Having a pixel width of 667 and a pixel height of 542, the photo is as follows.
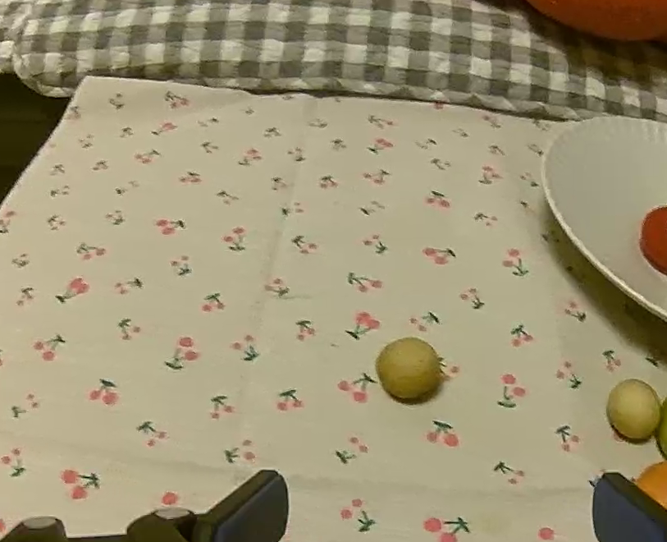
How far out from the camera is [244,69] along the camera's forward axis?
433 mm

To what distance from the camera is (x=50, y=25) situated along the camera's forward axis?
43.5 cm

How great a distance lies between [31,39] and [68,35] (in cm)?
3.6

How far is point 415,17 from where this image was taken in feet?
1.431

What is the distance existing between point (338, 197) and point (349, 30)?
15.1cm

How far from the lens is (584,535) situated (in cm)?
21.4

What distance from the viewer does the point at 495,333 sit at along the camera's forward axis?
29.1 centimetres

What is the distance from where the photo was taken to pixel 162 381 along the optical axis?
10.43 inches

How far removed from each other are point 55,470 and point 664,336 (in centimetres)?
30.6

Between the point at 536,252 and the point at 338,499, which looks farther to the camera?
the point at 536,252

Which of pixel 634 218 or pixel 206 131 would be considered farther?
pixel 206 131

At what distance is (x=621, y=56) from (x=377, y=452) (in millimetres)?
389

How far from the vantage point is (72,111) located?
0.411 meters

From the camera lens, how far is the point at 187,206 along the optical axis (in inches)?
13.77

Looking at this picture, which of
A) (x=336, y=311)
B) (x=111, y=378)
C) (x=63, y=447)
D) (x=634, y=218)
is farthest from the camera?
(x=634, y=218)

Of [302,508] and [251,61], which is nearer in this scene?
[302,508]

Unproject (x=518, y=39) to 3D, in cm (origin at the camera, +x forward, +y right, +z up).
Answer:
(43.4, 13.5, 18.2)

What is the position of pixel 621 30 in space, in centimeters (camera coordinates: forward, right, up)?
(40.8, 21.2, 19.2)

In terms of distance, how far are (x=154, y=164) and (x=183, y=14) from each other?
137 millimetres

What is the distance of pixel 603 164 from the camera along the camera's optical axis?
0.358 metres

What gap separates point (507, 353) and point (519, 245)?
72mm

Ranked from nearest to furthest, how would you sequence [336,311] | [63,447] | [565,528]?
[565,528]
[63,447]
[336,311]

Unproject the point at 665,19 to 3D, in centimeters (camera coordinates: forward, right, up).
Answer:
(39.7, 24.7, 20.5)
